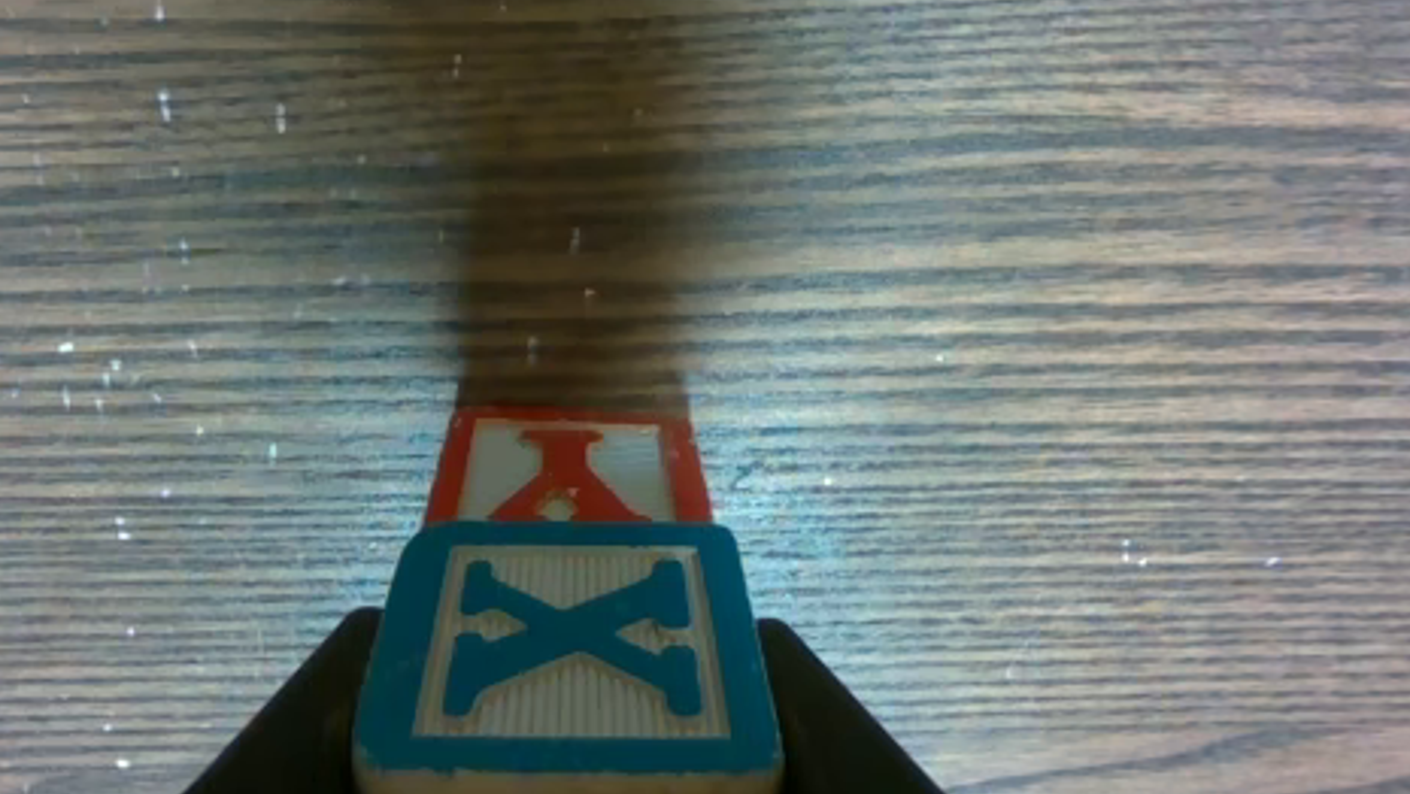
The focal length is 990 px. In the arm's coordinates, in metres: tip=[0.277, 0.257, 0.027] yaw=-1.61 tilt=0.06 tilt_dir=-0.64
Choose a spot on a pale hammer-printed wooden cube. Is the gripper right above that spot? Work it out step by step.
Pale hammer-printed wooden cube: pixel (565, 689)
Going straight down, the gripper lands at: (586, 474)
Error right in the image ~ -0.003 m
Error up in the image ~ 0.015 m (measured in the arm's xy plane; from this camera angle, the point appears below the landing spot)
Image right, in the arm's axes = (cos(yaw), sin(yaw)) = (cos(-1.61), sin(-1.61)) = (-0.039, -0.999)
Image up, in the arm's axes = (-sin(yaw), cos(yaw)) = (0.999, -0.039)
Move = error right * image right + error up * image up = -0.003 * (-0.039, -0.999) + 0.015 * (0.999, -0.039) = (0.015, 0.002) m
Target = tip + move = (0.277, 0.257) + (0.015, 0.002) = (0.292, 0.259) m
Distance to move = sqrt(0.015**2 + 0.002**2) = 0.015 m
Lined up (within 0.02 m)? 0.015 < 0.02, so yes
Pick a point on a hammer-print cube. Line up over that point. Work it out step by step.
Hammer-print cube: pixel (538, 462)
Going straight down, the gripper lands at: (586, 474)
Error right in the image ~ -0.005 m
Error up in the image ~ 0.010 m
Image right, in the arm's axes = (cos(yaw), sin(yaw)) = (cos(-1.61), sin(-1.61)) = (-0.039, -0.999)
Image up, in the arm's axes = (-sin(yaw), cos(yaw)) = (0.999, -0.039)
Move = error right * image right + error up * image up = -0.005 * (-0.039, -0.999) + 0.010 * (0.999, -0.039) = (0.010, 0.005) m
Target = tip + move = (0.277, 0.257) + (0.010, 0.005) = (0.287, 0.262) m
Distance to move = sqrt(0.010**2 + 0.005**2) = 0.011 m
Lined up already (within 0.02 m)? 0.011 < 0.02, so yes
